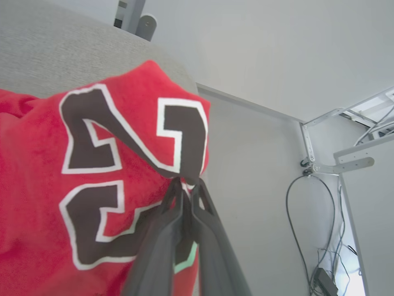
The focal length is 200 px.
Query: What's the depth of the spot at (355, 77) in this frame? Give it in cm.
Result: 71.4 centimeters
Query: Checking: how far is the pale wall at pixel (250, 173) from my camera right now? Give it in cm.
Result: 75.0 centimeters
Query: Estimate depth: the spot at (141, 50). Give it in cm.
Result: 32.6 centimeters
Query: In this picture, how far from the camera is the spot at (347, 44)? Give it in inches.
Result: 23.8 inches
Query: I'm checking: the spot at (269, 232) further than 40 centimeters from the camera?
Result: Yes
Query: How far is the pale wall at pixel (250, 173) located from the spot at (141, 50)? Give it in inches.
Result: 22.4 inches
